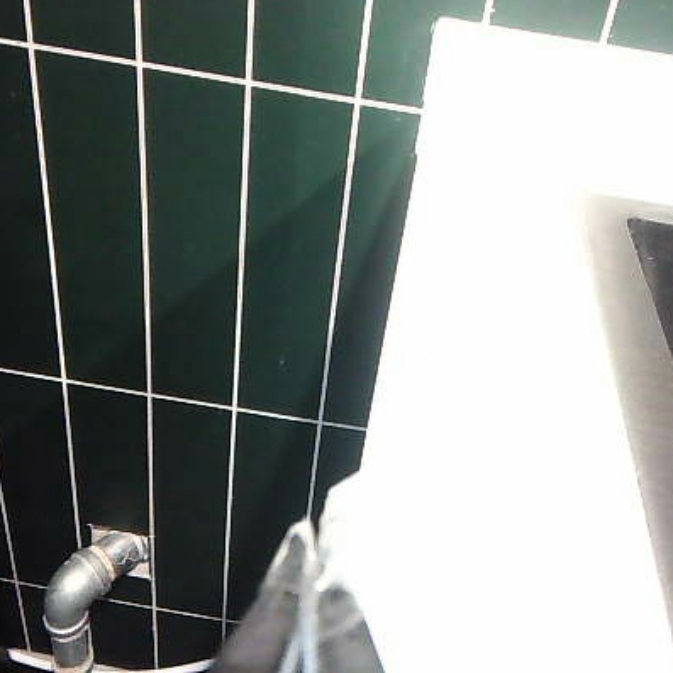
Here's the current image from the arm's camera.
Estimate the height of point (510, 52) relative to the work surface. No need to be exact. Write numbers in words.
four centimetres
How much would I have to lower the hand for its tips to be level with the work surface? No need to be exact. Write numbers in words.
nine centimetres
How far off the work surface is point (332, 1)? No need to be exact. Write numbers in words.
six centimetres
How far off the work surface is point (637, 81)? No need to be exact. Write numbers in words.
four centimetres
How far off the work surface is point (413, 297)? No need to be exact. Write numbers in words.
zero centimetres
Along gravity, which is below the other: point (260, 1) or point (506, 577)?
point (506, 577)
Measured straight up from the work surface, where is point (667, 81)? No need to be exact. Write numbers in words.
four centimetres
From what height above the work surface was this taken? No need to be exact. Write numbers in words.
seventeen centimetres
